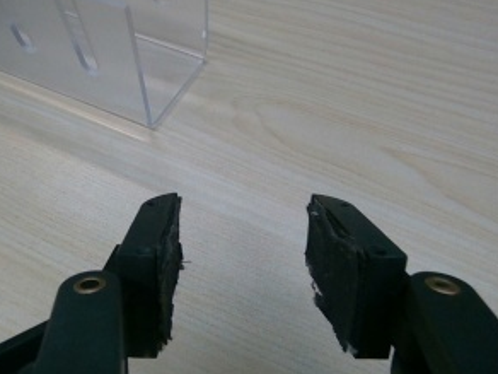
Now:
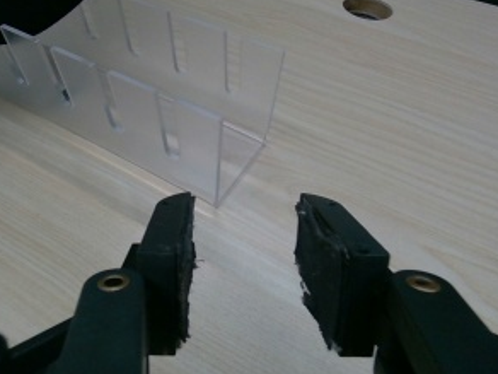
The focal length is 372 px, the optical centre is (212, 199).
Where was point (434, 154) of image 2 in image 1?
[392, 54]
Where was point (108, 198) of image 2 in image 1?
[32, 132]
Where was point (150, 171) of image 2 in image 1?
[79, 98]
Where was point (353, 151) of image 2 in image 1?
[304, 58]
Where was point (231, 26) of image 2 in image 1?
out of view
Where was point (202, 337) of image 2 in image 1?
hidden
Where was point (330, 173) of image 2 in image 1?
[279, 83]
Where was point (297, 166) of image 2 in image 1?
[243, 79]
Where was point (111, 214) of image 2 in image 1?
[36, 147]
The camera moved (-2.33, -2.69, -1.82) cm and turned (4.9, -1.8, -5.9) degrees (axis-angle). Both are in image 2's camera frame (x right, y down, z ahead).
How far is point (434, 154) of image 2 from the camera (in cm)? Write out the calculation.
Same point in image 1: (392, 54)
Lens distortion: small
Without the rotation = (392, 54) rotated by (-4.9, 1.8, 5.9) degrees = (414, 107)
Disparity in y = 107 - 154 = -47 px
Pixels from centre = 107 - 199 = -92 px
Depth = (focal length * move down - pixels from centre * move ahead) / disparity = (372 * (-2.69) - (-92) * (-1.82)) / (-47) = (-1000.68 - 167.44) / (-47) = -1168.12 / (-47) = 24.9 cm
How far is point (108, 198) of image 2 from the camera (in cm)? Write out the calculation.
Same point in image 1: (32, 132)
Lens distortion: small
Without the rotation = (32, 132) rotated by (-4.9, 1.8, 5.9) degrees = (54, 148)
Disparity in x = 54 - 108 = -54 px
Pixels from centre = 54 - 212 = -158 px
Depth = (focal length * move right - pixels from centre * move ahead) / disparity = (372 * (-2.33) - (-158) * (-1.82)) / (-54) = (-866.76 - 287.56) / (-54) = -1154.32 / (-54) = 21.4 cm
